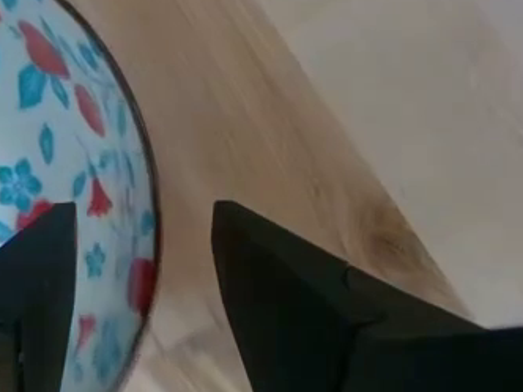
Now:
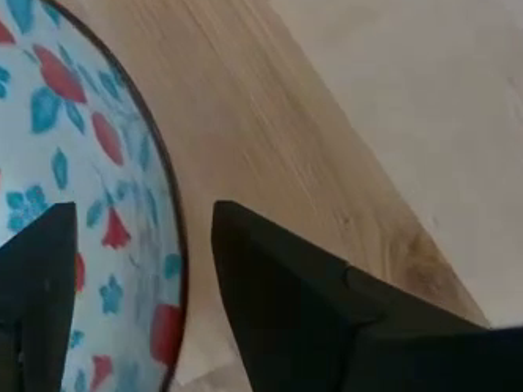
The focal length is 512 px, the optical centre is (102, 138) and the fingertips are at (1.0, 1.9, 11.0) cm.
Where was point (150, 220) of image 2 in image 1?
[128, 185]
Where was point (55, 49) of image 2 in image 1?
[39, 24]
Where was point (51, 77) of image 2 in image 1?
[35, 53]
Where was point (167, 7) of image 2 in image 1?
out of view
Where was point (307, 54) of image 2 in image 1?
[280, 30]
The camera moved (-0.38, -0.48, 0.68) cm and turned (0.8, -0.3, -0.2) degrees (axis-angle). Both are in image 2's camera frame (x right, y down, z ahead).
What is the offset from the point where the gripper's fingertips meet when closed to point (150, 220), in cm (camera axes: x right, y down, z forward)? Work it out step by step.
Match in image 1: (128, 185)
Lens distortion: small
Corrected for the turn = (128, 185) rotated by (-0.8, 0.3, 0.2) degrees = (131, 192)
Shift in y = 192 - 220 = -28 px
Pixels from centre = 192 - 138 = 54 px
Depth = (focal length * move down - pixels from centre * move ahead) / shift = (512 * (-0.48) - 54 * 0.68) / (-28) = (-245.76 - 36.72) / (-28) = -282.48 / (-28) = 10.1 cm
Right of the camera = (x - centre x) * depth / focal length = (150 - 102) * 10.1 / 512 = 0.9 cm
Down from the camera = (y - centre y) * depth / focal length = (220 - 138) * 10.1 / 512 = 1.6 cm
From the fingertips = (right, down, depth) - fingertips = (0.9, 1.6, 10.1) - (1.0, 1.9, 11.0) = (-0.1, -0.3, -0.9) cm
Would the fingertips close on that exact spot? yes
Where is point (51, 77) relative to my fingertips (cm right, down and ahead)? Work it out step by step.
Match in image 1: (35, 53)
Lens distortion: small
Corrected for the turn = (35, 53) rotated by (-0.8, 0.3, 0.2) degrees = (38, 60)
Shift in y = 60 - 77 = -17 px
Pixels from centre = 60 - 138 = -78 px
Depth = (focal length * move down - pixels from centre * move ahead) / shift = (512 * (-0.48) - (-78) * 0.68) / (-17) = (-245.76 - (-53.04)) / (-17) = -192.72 / (-17) = 11.3 cm
Right of the camera = (x - centre x) * depth / focal length = (51 - 102) * 11.3 / 512 = -1.1 cm
Down from the camera = (y - centre y) * depth / focal length = (77 - 138) * 11.3 / 512 = -1.3 cm
From the fingertips = (right, down, depth) - fingertips = (-1.1, -1.3, 11.3) - (1.0, 1.9, 11.0) = (-2.1, -3.2, 0.3) cm
Would the fingertips close on that exact spot? no
